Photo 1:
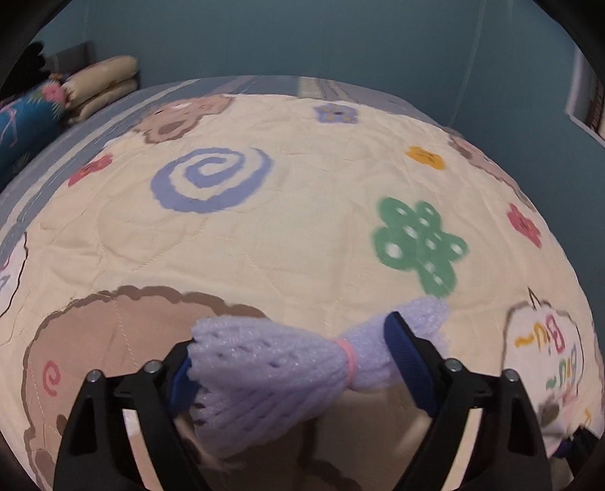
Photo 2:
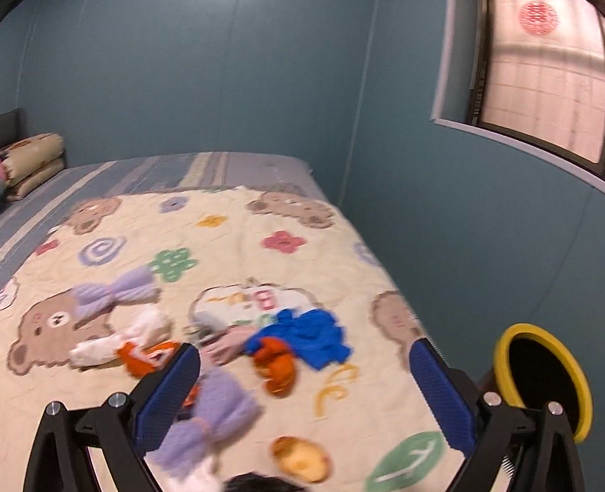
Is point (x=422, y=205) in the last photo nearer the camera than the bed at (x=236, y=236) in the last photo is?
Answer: no
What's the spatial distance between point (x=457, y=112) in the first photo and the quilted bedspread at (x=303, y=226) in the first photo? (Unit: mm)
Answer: 1539
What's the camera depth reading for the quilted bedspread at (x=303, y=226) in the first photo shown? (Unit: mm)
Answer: 162
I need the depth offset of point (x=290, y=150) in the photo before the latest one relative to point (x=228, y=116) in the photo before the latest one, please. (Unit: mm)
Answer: -51
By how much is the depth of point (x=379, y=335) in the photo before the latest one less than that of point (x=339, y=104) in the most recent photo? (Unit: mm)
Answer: 1394
